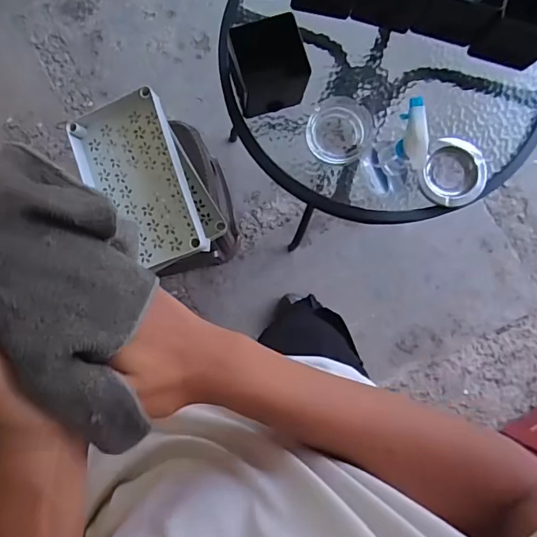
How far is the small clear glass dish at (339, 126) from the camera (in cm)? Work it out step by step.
Endpoints: (339, 96), (339, 165)
Physical size ≈ 12.1 cm
Apparent size = 165 − 96 = 69 px
Focal length ≈ 460 px
Distance from the camera = focal length × physical size ÷ apparent size = 460 × 12.1 ÷ 69 = 80.7 cm
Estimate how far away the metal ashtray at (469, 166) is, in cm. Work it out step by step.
Endpoints: (453, 137), (453, 207)
Physical size ≈ 12.3 cm
Apparent size = 207 − 137 = 70 px
Distance from the camera = focal length × physical size ÷ apparent size = 460 × 12.3 ÷ 70 = 80.8 cm
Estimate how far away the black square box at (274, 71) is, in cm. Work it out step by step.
Endpoints: (257, 20), (282, 109)
Physical size ≈ 15.5 cm
Apparent size = √((282 − 257)² + (109 − 20)²) = 92 px
Distance from the camera = focal length × physical size ÷ apparent size = 460 × 15.5 ÷ 92 = 77.5 cm
